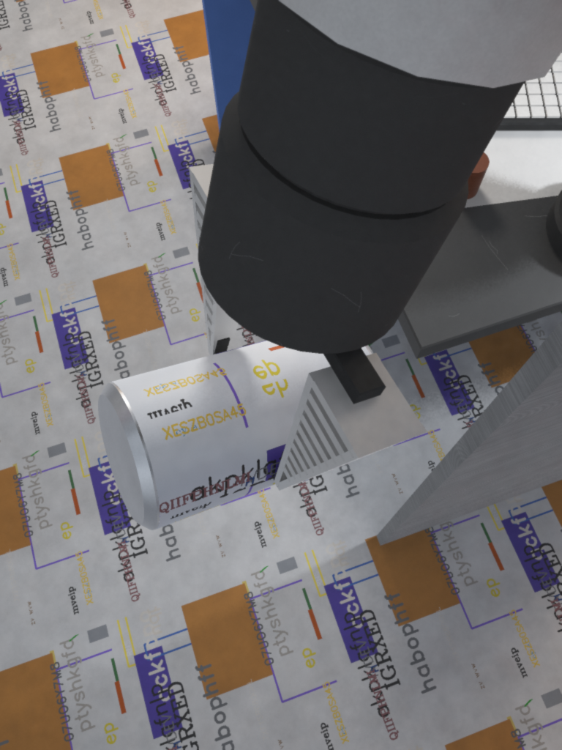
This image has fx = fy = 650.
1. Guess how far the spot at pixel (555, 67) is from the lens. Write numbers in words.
eighty-six centimetres
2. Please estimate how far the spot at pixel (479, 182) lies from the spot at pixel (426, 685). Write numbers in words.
ninety centimetres
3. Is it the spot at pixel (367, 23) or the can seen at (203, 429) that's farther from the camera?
the can seen at (203, 429)
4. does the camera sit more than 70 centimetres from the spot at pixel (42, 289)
yes
